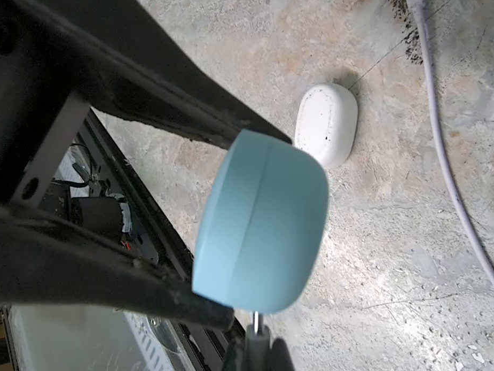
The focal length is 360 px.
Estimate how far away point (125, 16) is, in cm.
8.7
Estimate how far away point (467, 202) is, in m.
0.216
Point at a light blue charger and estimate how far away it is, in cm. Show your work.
Position in the image: (265, 216)
Opposite edges: (237, 308), (288, 144)
Size in the image = sqrt((288 - 237)^2 + (308 - 144)^2) = 172 px
Real size: about 3.7 cm
Distance = focal length * real size / size in the image = 360 * 3.7 / 172 = 7.7 cm
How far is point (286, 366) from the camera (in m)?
0.083
